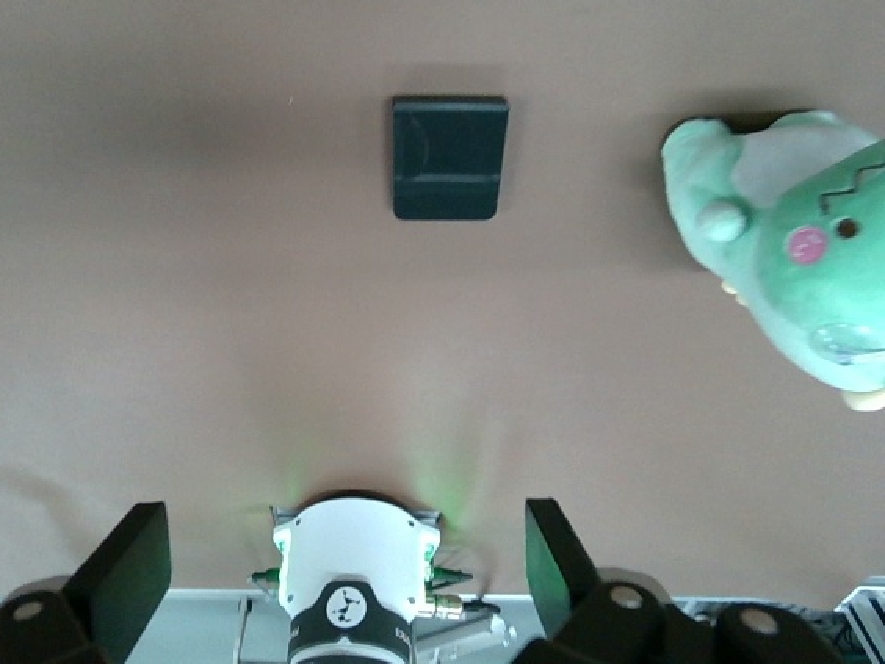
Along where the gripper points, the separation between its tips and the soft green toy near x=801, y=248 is 0.12 metres.
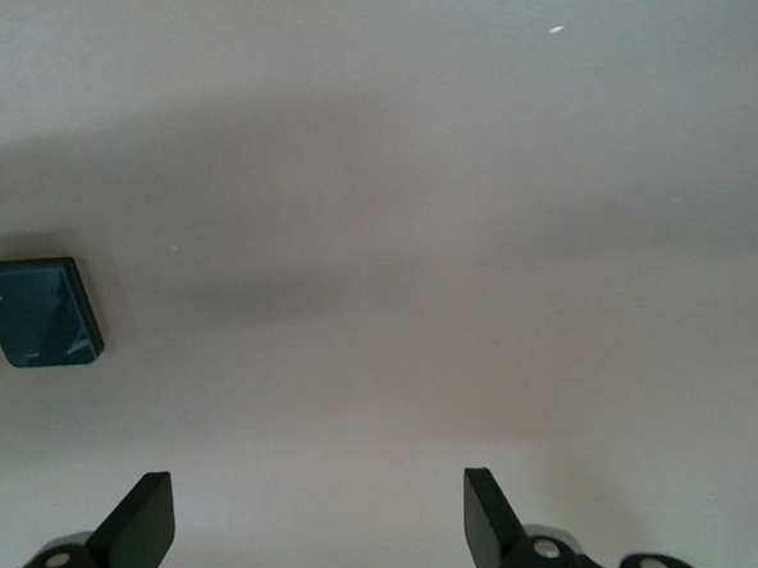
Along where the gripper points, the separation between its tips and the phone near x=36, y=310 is 0.20 metres.
